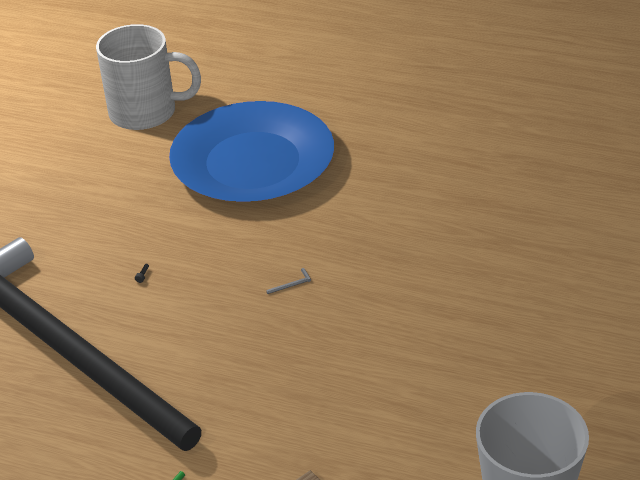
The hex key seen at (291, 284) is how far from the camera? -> 1.36 m.
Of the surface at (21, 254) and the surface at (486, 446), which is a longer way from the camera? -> The surface at (21, 254).
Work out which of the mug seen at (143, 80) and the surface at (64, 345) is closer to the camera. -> The surface at (64, 345).
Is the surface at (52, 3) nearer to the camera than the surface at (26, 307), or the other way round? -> The surface at (26, 307).
